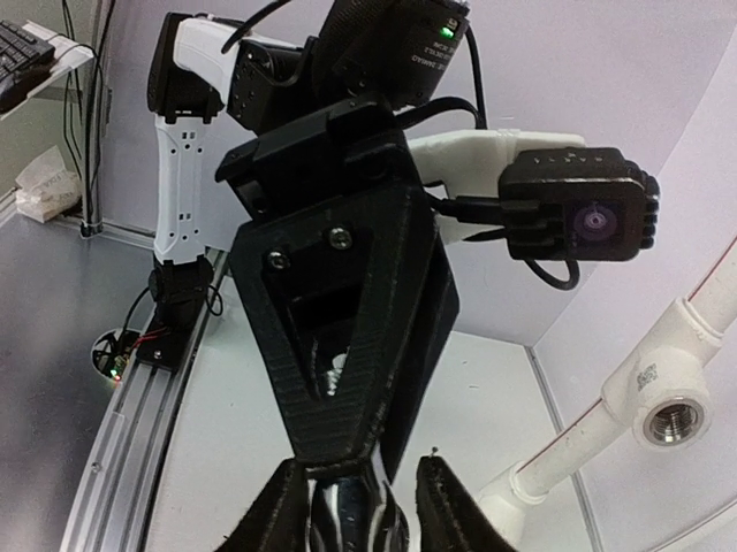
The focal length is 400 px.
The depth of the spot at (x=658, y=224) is 632 mm.
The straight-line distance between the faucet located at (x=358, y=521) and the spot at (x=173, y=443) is 492 mm.
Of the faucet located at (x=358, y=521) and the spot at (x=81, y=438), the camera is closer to the faucet located at (x=358, y=521).
